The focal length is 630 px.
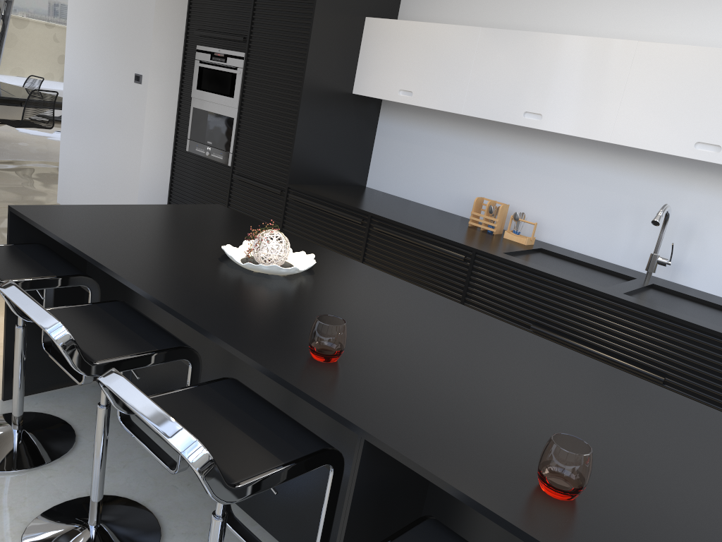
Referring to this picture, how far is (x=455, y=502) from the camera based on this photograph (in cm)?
157

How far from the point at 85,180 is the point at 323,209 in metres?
2.77

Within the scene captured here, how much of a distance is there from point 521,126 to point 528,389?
8.81 feet

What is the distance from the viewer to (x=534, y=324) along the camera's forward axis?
10.4 feet

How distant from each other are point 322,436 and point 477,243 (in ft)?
6.28

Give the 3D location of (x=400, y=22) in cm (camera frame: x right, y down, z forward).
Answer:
(26, -163, 411)

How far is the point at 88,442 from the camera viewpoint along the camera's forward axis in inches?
98.9

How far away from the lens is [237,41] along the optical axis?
4.50m

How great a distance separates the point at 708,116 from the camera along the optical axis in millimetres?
2985

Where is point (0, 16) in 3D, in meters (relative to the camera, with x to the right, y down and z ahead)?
(-5.86, -4.13, 10.16)

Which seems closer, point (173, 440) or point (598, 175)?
point (173, 440)

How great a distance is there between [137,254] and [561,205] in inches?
104

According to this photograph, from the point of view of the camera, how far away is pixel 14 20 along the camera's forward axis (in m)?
10.5

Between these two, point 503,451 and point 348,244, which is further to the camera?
point 348,244

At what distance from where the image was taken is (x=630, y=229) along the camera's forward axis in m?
3.59

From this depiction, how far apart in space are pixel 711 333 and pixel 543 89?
5.31 feet

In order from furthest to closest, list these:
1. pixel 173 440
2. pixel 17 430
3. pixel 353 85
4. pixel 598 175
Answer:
pixel 353 85, pixel 598 175, pixel 17 430, pixel 173 440

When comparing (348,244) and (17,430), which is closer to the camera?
(17,430)

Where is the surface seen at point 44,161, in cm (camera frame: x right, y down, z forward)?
(-401, -139, 792)

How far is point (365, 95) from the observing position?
435 centimetres

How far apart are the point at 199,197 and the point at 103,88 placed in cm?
134

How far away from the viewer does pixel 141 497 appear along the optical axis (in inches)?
88.8

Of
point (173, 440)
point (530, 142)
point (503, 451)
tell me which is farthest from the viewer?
point (530, 142)
